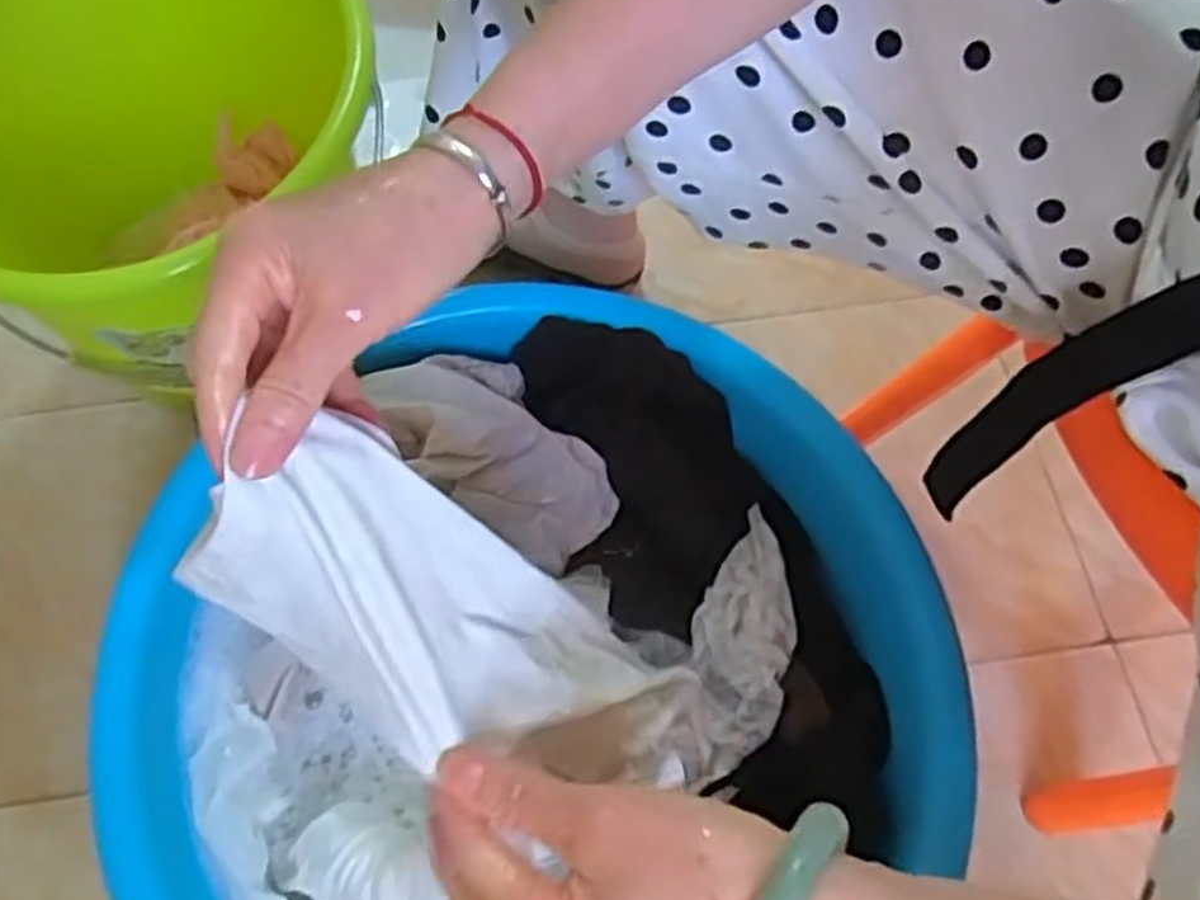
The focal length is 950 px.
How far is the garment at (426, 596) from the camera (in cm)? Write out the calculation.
Opposite edges: (230, 473), (602, 779)
Physical size ≈ 18.6 cm
Apparent size = sqrt((602 - 230)^2 + (779 - 473)^2) = 482 px
Distance = focal length * physical size / apparent size = 950 * 18.6 / 482 = 36.7 cm
